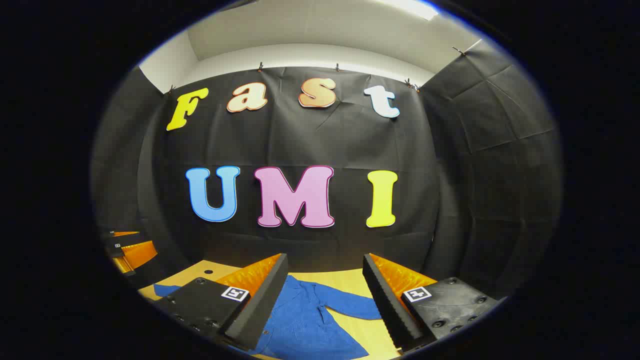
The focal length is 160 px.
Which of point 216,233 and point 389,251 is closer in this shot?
point 216,233

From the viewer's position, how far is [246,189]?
0.710m

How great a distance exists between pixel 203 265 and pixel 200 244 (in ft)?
0.553

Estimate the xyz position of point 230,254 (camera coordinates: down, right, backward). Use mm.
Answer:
(443, -506, -699)

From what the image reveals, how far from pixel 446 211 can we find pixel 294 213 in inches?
34.01

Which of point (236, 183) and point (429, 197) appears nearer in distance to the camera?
point (236, 183)

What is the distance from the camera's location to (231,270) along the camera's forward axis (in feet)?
2.206

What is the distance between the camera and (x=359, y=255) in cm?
76.4

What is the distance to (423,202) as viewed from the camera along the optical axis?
0.791 metres

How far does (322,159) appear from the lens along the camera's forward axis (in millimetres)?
747

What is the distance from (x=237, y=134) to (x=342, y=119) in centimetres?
56.7

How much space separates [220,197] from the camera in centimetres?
68.9

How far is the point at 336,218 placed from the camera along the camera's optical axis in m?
0.740

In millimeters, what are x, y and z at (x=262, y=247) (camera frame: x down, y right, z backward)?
(367, -299, -717)

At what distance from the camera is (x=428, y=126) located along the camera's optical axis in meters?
0.873

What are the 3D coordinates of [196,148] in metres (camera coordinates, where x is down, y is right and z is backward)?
(-0.229, -0.700, -0.667)

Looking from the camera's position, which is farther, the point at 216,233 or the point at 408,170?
the point at 408,170

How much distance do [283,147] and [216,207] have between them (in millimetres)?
494

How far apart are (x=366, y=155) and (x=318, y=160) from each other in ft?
0.806

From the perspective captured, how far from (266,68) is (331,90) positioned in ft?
1.673

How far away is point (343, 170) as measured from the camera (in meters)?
0.753
